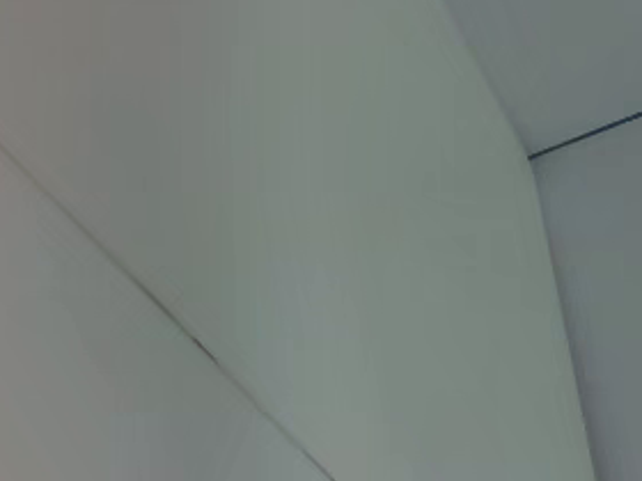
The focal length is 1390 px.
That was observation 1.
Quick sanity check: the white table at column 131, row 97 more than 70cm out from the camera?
no

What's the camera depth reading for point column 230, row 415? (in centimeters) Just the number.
46.9

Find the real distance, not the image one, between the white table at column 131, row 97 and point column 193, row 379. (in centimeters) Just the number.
10.4

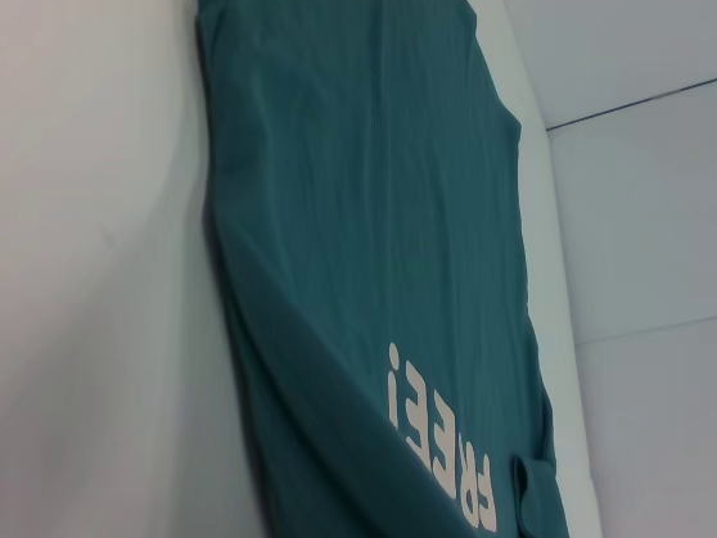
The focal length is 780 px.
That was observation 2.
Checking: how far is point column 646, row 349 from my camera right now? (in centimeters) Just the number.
101.0

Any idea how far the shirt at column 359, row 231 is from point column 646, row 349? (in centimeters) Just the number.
75.0

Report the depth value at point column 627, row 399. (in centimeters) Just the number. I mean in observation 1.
107.0

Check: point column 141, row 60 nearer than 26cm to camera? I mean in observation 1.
no

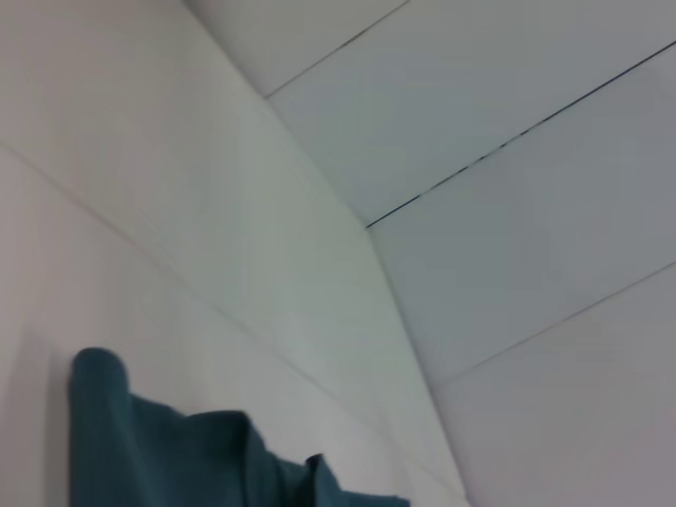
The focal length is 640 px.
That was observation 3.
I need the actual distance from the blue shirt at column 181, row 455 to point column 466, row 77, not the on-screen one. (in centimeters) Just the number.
92.3

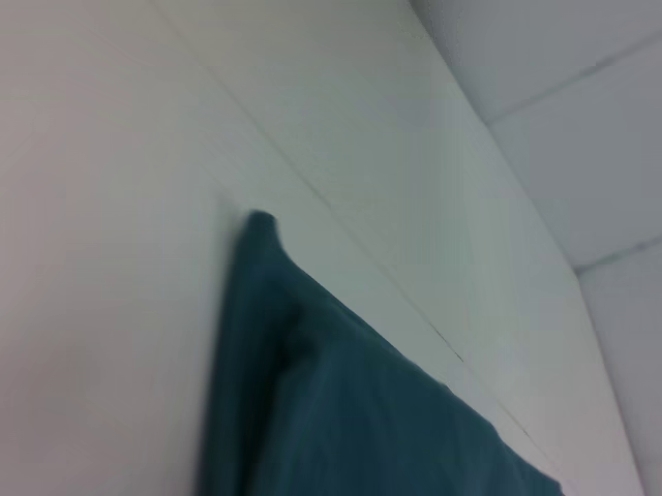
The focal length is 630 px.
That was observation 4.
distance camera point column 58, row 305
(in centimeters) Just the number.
18.2

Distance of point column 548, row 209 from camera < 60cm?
no

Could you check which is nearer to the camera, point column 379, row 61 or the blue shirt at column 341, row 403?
blue shirt at column 341, row 403

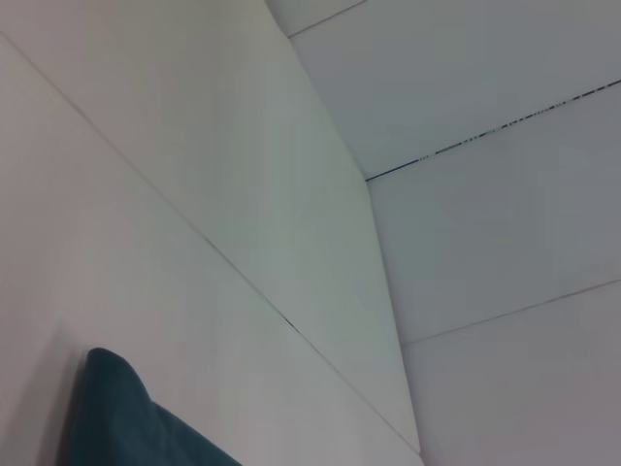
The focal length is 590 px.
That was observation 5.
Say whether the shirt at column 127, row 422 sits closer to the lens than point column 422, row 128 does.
yes

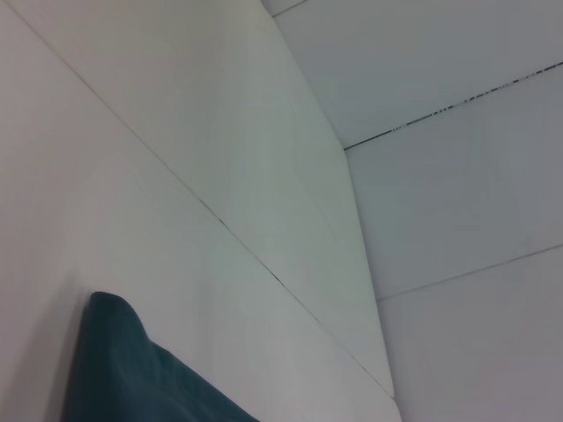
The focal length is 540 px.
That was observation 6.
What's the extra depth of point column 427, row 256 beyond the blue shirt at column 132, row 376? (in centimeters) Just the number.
74.8

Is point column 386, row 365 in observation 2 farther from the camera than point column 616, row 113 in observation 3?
no

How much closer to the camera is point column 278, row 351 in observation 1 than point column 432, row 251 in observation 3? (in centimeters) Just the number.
68.6

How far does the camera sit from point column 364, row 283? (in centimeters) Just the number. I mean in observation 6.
99.2

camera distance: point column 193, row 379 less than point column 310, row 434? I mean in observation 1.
yes

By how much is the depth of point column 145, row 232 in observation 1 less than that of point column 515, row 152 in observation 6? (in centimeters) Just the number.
59.7

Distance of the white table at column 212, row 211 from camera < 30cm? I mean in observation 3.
no

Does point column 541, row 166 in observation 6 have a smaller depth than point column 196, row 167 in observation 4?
no

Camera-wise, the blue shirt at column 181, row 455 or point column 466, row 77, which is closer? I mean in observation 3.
blue shirt at column 181, row 455

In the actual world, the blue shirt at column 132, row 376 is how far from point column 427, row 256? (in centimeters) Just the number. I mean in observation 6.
82.9

